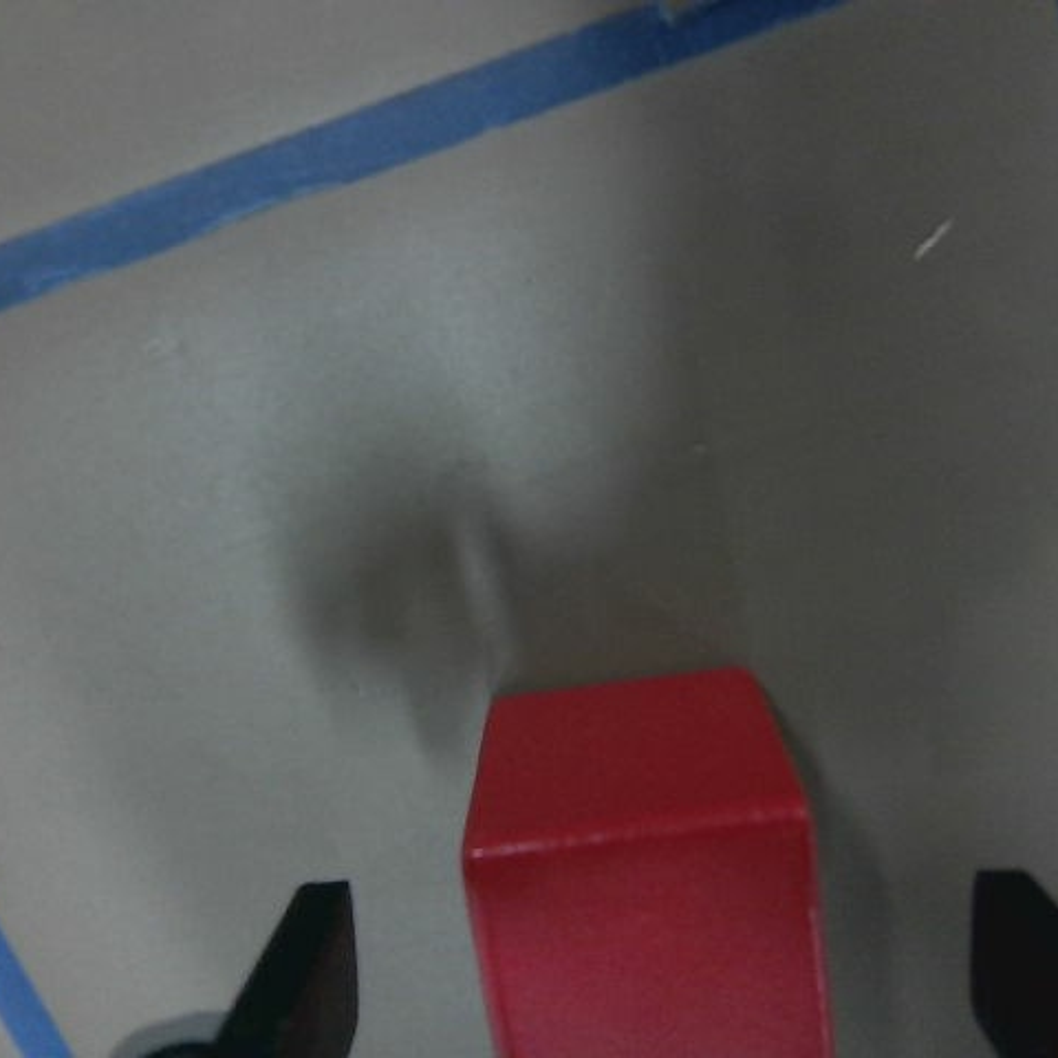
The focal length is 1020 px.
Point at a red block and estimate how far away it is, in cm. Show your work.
Position in the image: (642, 860)
Edge pixels: (468, 891), (813, 860)
Span in the image = sqrt((813 - 468)^2 + (891 - 860)^2) = 346 px
Physical span: about 4.8 cm
Depth = focal length * physical span / span in the image = 1020 * 4.8 / 346 = 14.2 cm
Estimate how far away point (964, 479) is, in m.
0.177
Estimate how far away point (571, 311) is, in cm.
16.9
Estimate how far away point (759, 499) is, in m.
0.178
